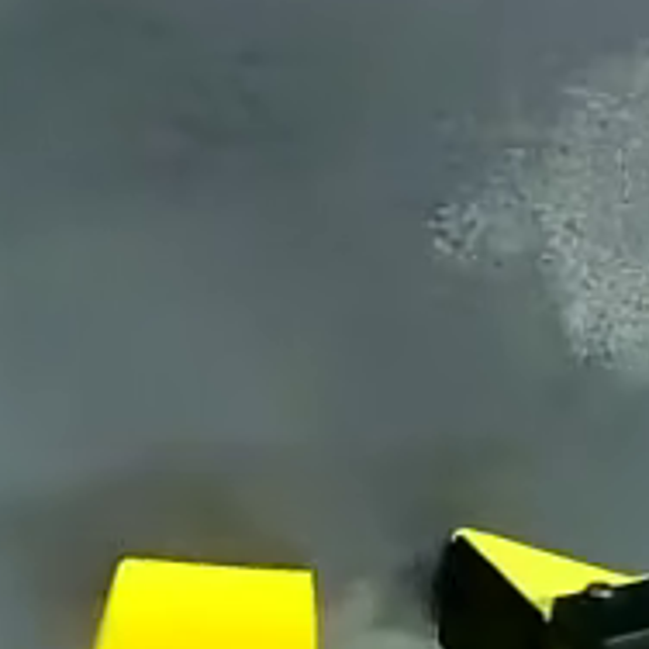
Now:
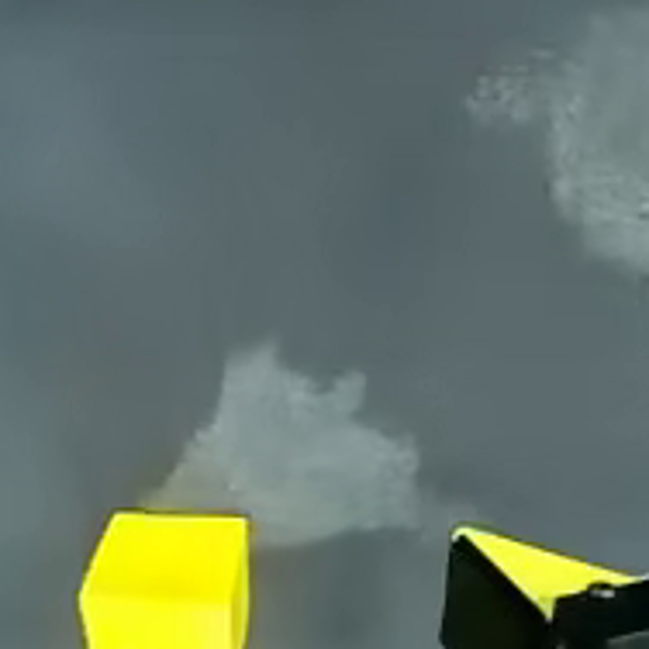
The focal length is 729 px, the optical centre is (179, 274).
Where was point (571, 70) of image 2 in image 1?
[561, 165]
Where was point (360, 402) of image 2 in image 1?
[375, 609]
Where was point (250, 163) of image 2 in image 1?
[174, 388]
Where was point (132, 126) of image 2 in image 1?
[21, 369]
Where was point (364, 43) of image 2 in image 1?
[283, 204]
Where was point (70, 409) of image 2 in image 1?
out of view
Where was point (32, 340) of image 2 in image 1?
out of view
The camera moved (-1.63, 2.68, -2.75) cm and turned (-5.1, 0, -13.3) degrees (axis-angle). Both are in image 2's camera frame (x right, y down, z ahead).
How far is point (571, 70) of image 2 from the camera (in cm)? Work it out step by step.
Same point in image 1: (561, 165)
Lens distortion: too large to triangulate
Depth by eye ≈ 11.5 cm
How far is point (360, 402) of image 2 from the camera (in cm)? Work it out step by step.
Same point in image 1: (375, 609)
Lens distortion: too large to triangulate
Depth by eye ≈ 14.2 cm
